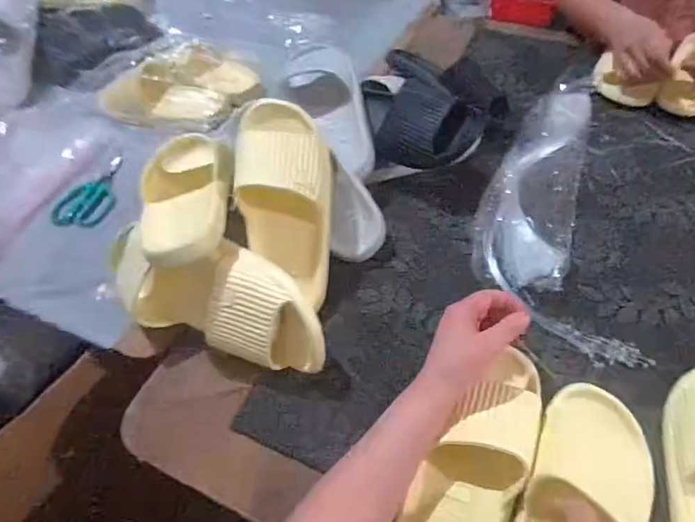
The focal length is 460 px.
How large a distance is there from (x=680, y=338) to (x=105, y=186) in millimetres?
816

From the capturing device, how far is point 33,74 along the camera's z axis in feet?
2.930

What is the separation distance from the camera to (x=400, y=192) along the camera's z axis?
650 mm

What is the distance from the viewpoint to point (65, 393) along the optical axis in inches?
23.54

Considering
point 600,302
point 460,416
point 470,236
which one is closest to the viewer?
point 460,416

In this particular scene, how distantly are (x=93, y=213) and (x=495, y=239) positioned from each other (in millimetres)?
584

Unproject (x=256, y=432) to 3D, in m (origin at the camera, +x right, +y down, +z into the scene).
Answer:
(-0.090, 0.174, 0.478)

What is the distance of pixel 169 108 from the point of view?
79.6 cm

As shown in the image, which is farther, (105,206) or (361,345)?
(105,206)

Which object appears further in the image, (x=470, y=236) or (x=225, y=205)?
(x=470, y=236)

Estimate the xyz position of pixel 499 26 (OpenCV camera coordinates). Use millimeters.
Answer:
(348, -533, 1015)

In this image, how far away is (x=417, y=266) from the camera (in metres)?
0.587

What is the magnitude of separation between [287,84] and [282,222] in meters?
0.285

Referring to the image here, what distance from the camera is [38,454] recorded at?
1.881 feet

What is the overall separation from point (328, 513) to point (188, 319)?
27.6cm

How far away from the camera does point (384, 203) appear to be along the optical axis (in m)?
0.645

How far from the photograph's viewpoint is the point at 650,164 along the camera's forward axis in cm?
65.6

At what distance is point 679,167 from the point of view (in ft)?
2.119

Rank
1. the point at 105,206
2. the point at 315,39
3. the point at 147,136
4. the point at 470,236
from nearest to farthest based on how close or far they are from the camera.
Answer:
the point at 470,236
the point at 105,206
the point at 147,136
the point at 315,39

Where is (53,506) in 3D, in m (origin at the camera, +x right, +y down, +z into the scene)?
(-0.345, 0.291, 0.582)

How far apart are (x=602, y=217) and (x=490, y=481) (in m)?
0.387

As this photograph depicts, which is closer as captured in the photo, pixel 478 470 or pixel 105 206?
pixel 478 470

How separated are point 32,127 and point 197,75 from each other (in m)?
0.281
